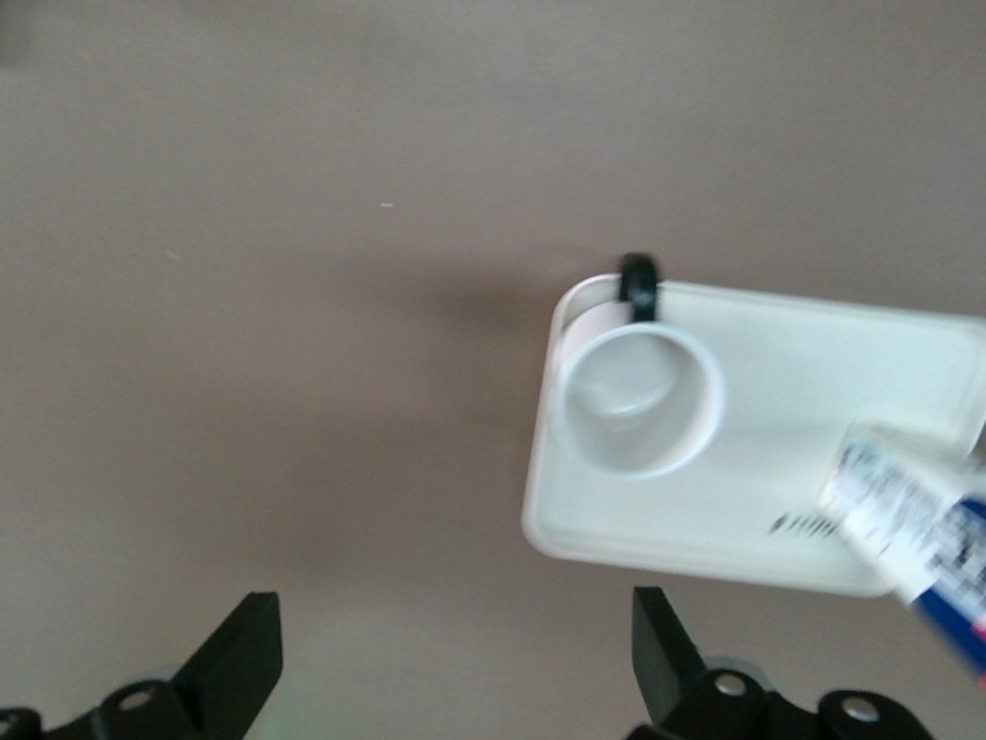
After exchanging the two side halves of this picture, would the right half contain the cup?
no

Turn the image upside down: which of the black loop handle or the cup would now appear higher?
the cup

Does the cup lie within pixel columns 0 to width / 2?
no

